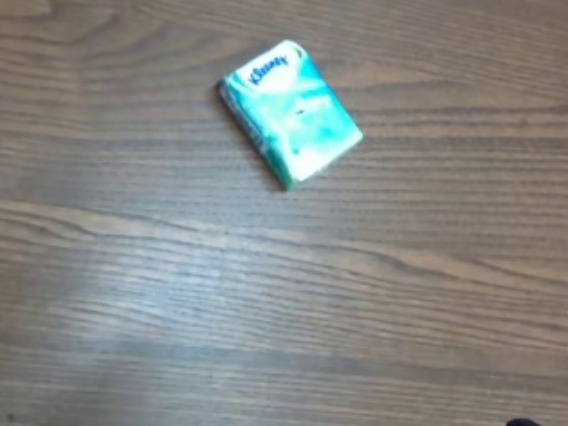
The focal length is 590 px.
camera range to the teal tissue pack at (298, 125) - 33.7 cm
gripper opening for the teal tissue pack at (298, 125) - 5.6 cm
